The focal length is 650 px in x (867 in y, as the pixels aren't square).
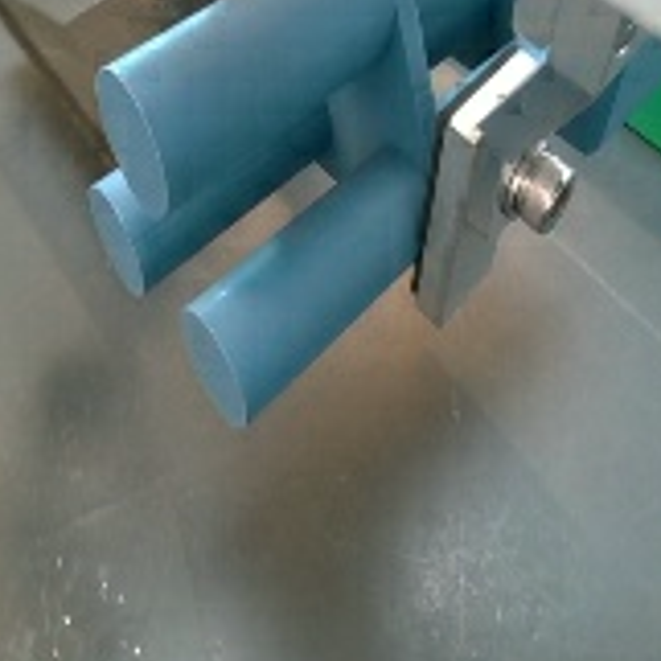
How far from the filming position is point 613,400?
0.765ft

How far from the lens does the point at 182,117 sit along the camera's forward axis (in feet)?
0.325

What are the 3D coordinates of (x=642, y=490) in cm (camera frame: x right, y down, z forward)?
(10.5, 4.0, 21.8)

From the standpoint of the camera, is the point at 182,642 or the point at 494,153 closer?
the point at 494,153

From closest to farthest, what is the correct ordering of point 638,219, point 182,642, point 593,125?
1. point 593,125
2. point 182,642
3. point 638,219

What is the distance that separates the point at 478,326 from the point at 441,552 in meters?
0.069

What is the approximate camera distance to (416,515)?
0.214 m

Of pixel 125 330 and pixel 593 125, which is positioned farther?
pixel 125 330

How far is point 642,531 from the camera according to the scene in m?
0.213

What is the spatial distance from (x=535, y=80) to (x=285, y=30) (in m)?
0.044

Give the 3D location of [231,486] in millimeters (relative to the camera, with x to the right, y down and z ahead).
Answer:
(-33, 40, 218)

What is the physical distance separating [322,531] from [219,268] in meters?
0.091

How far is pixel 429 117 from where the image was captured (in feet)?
0.415

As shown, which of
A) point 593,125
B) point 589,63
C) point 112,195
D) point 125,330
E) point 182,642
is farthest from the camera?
point 125,330

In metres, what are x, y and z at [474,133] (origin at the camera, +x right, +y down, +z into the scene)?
(0.024, -0.025, 0.108)

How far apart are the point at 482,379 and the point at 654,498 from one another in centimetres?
6.3

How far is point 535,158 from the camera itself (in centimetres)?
11.1

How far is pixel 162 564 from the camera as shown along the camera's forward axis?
0.207 meters

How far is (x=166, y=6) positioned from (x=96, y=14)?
0.035m

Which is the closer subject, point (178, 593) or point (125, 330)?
point (178, 593)

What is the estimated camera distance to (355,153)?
0.142m

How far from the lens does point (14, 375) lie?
0.236 meters
